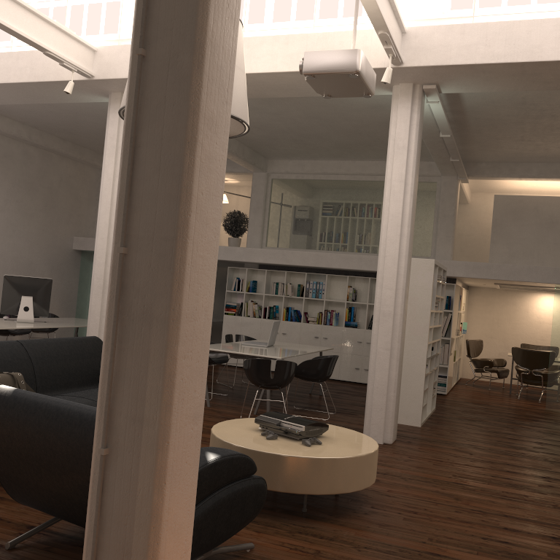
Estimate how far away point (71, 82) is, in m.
9.563
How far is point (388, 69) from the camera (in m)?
7.886
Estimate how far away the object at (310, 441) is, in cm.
598.3
